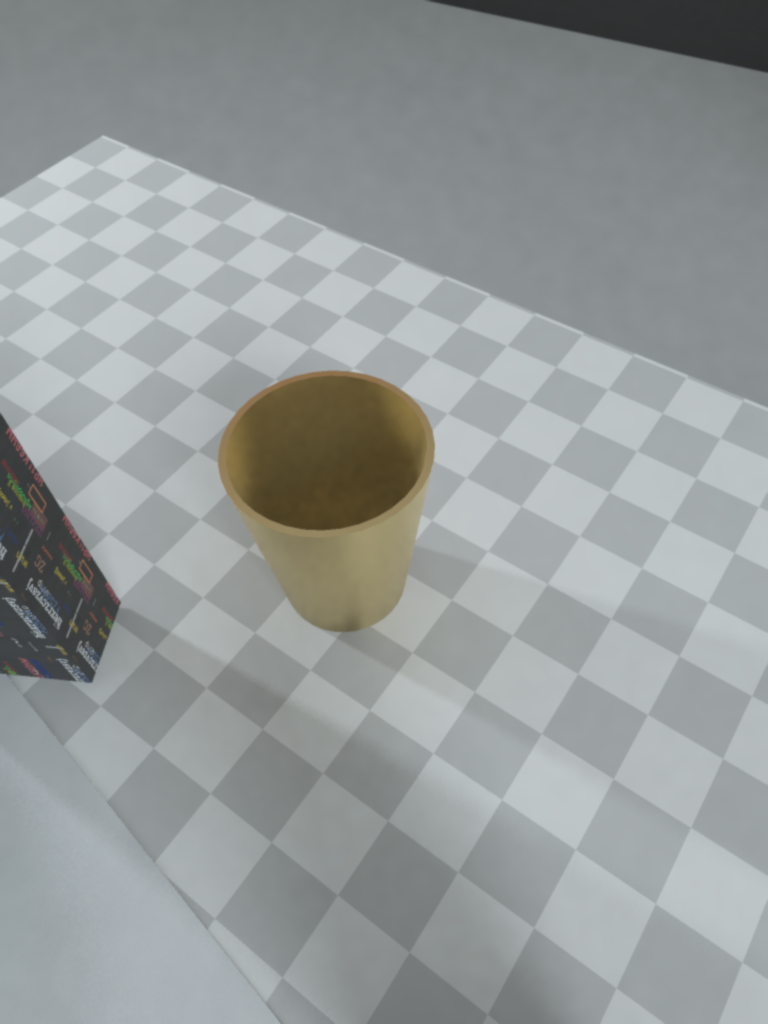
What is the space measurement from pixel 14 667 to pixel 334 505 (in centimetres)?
15.9

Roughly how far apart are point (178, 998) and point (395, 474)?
215 mm

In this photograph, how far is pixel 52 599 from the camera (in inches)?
12.10

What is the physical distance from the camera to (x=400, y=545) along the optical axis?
30.7 centimetres

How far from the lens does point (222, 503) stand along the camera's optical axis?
1.331 feet

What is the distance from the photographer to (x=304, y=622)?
364 mm

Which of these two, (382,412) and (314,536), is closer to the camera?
(314,536)

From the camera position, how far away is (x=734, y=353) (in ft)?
5.314

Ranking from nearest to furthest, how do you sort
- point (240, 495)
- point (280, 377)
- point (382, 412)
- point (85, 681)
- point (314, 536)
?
point (314, 536), point (240, 495), point (382, 412), point (85, 681), point (280, 377)

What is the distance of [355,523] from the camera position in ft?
1.263

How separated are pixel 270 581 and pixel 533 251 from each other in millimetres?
1652

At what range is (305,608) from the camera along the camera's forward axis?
34.4cm

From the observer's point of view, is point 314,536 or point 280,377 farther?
point 280,377

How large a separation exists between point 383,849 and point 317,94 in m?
2.436

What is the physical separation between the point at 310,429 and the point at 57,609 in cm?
12.7

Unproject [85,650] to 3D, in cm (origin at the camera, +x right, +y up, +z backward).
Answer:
(-13.0, -6.0, -33.8)

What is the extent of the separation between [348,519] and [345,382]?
0.084 meters

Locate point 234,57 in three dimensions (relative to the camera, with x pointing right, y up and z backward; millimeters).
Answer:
(-473, 1438, -2465)

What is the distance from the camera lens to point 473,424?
0.431 metres

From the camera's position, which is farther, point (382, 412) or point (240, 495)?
point (382, 412)

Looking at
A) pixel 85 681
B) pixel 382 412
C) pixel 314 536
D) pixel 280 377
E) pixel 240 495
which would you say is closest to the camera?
pixel 314 536

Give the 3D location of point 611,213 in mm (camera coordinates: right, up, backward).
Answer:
(559, 734, -1917)

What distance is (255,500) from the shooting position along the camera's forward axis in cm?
32.9
